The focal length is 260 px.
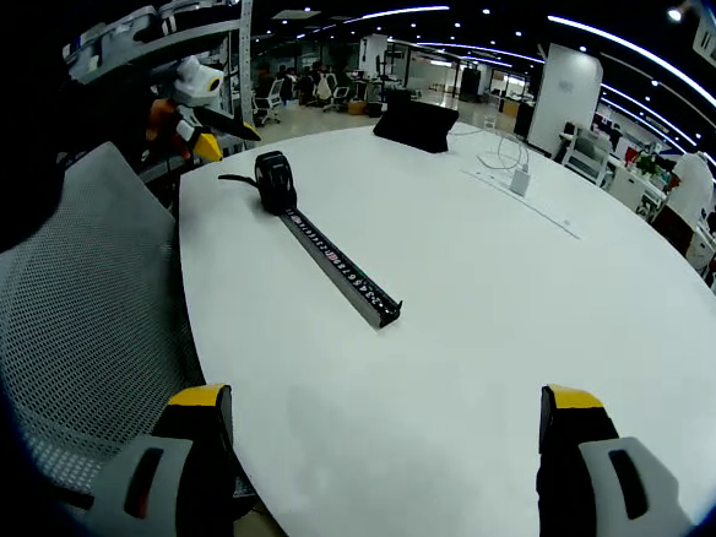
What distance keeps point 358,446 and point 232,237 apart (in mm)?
313

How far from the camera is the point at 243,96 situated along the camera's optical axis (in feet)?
2.87

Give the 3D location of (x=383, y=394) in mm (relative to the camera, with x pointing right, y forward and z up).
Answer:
(19, 194, -103)

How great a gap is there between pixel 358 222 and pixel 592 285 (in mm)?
387

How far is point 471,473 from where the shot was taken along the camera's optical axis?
0.454ft

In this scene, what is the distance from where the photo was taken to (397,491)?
135mm

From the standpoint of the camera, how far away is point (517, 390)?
187mm

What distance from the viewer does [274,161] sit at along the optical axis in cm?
34.3

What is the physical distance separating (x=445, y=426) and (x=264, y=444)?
0.14 m

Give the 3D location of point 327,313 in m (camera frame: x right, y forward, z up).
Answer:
(-0.030, 0.254, -0.044)

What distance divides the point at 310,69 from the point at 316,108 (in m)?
1.15

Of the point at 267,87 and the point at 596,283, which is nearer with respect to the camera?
the point at 596,283

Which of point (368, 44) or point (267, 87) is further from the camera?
point (368, 44)

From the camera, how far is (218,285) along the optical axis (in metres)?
0.28

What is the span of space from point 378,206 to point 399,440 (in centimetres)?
33.2

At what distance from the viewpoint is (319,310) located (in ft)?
0.84

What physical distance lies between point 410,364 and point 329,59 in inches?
253.95

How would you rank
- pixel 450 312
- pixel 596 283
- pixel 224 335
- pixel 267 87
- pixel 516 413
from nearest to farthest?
pixel 516 413, pixel 224 335, pixel 450 312, pixel 596 283, pixel 267 87

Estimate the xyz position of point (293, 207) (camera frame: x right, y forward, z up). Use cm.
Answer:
(-9.8, 37.6, 9.1)

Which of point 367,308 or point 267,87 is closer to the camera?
point 367,308

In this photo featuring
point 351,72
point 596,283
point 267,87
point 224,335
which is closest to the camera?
point 224,335

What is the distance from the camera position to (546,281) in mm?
289

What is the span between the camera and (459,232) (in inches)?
14.23
